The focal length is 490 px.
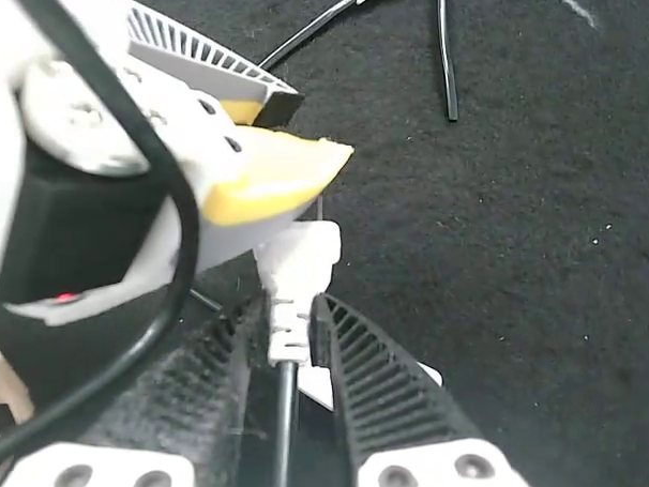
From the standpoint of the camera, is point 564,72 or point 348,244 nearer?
point 348,244

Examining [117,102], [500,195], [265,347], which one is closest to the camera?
[117,102]

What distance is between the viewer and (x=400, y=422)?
0.085 meters

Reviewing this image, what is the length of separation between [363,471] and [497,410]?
0.471ft

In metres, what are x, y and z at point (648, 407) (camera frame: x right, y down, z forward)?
(0.134, 0.068, 0.203)

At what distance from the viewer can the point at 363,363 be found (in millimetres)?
101

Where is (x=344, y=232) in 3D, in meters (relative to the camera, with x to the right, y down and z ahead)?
(0.009, -0.005, 0.215)

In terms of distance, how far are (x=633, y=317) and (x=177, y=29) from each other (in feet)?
0.697

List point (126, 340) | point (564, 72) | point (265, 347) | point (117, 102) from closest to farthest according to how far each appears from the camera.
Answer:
point (117, 102), point (265, 347), point (126, 340), point (564, 72)

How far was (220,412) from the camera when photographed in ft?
0.291

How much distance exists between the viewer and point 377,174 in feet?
0.735

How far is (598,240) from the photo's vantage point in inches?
8.80

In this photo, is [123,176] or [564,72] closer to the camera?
[123,176]

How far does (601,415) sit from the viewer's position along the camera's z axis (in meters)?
0.201

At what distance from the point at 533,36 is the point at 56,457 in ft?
0.896

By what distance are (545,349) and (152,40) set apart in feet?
0.614

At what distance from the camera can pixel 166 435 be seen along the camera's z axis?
8.2 centimetres

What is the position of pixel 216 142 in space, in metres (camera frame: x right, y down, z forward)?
(-0.020, -0.019, 0.091)

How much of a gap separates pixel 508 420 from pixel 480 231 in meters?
0.079

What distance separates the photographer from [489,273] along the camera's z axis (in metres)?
0.215

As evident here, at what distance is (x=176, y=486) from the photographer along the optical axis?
0.231 feet

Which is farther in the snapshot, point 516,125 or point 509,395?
point 516,125

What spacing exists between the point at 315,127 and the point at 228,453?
167 millimetres
